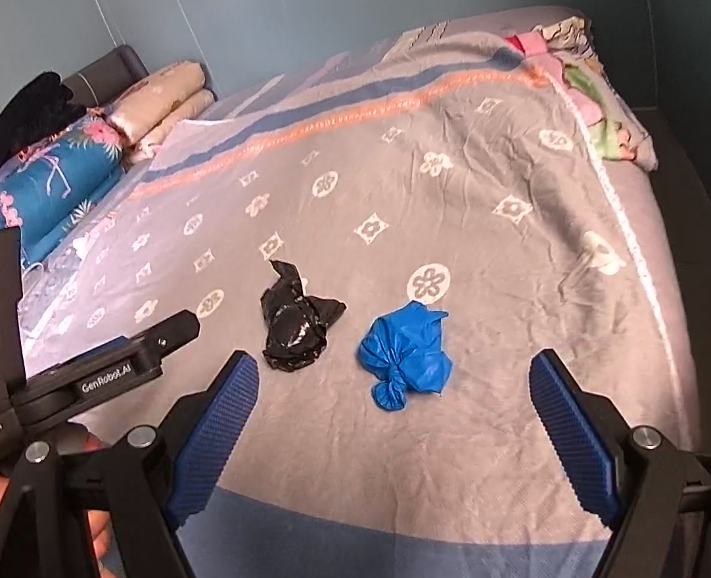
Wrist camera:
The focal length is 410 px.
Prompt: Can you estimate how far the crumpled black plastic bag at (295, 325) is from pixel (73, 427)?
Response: 21.2 cm

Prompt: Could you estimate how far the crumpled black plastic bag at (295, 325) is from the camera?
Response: 35.7 cm

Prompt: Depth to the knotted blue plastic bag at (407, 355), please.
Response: 29.2 cm

